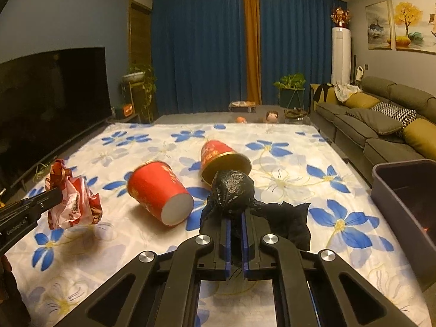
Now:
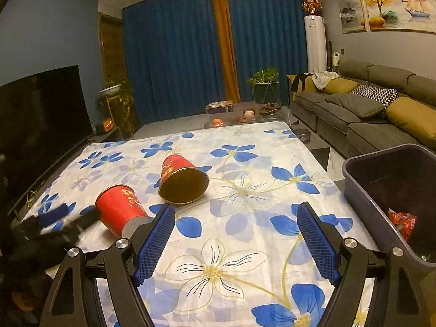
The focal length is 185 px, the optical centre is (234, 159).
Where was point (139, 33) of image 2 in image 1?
[168, 24]
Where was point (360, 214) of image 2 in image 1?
[386, 215]
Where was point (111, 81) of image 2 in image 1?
[135, 68]
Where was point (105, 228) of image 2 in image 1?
[136, 204]
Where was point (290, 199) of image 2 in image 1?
[325, 195]
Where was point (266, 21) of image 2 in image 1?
[295, 28]
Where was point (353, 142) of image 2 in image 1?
[369, 157]
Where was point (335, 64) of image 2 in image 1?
[358, 79]
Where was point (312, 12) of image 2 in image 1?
[340, 25]
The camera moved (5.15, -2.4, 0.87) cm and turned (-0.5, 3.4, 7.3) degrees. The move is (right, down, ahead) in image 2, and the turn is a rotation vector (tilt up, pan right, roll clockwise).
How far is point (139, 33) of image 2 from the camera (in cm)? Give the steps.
Same point in image 1: (168, 24)
Lens distortion: too large to triangulate
Depth by eye ≈ 238.5 cm
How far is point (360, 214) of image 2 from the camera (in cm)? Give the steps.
Same point in image 1: (386, 215)
Lens distortion: too large to triangulate
Depth by eye ≈ 20.8 cm
